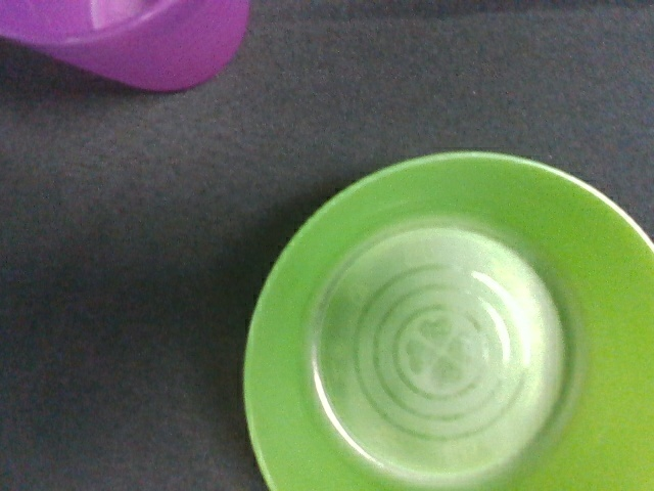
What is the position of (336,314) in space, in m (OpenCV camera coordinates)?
(0.003, 0.023, 0.208)

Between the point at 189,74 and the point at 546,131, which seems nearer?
the point at 189,74

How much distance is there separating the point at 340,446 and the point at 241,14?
0.141 meters

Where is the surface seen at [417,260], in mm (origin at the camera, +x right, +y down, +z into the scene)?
(30, 5, 208)

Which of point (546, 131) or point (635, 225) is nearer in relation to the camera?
point (635, 225)

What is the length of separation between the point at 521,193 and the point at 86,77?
0.148m

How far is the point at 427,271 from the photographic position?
208 millimetres

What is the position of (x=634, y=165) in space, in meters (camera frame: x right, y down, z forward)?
(0.102, -0.027, 0.210)

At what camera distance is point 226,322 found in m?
0.212

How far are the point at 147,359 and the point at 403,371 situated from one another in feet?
0.285

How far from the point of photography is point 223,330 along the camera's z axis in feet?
0.696

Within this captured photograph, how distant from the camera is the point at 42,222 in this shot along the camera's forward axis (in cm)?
21.3

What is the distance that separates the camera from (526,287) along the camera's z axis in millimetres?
207

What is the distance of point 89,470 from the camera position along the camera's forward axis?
0.699ft

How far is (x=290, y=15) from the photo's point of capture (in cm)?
21.1

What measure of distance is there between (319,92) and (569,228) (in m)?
0.092

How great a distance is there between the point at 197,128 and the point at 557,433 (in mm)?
157

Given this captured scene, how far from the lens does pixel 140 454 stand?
213 millimetres

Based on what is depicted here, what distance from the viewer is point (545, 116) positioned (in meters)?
0.210

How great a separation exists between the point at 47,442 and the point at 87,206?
8.1 cm
